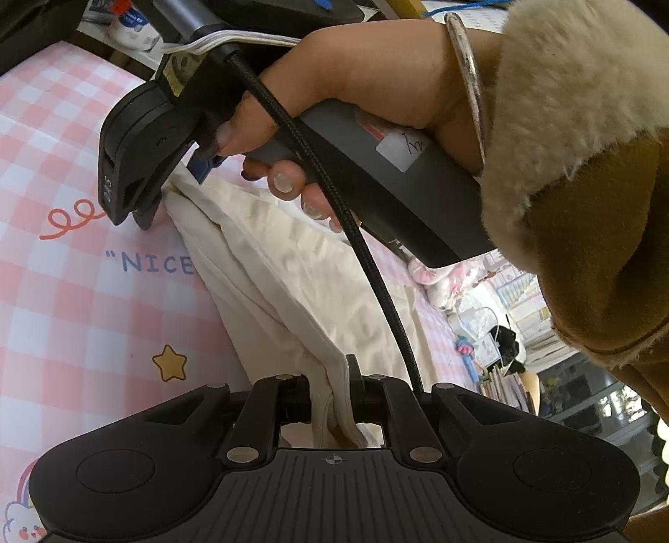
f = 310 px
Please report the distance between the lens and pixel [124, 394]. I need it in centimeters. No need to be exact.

Around 14 centimeters

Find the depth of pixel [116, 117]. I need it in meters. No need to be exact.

Around 0.09 meters

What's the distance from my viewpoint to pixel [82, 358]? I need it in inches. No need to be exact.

Around 5 inches

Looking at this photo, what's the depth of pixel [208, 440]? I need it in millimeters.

Around 68 millimeters

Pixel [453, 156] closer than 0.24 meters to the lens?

Yep

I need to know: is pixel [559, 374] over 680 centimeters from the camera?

Nope

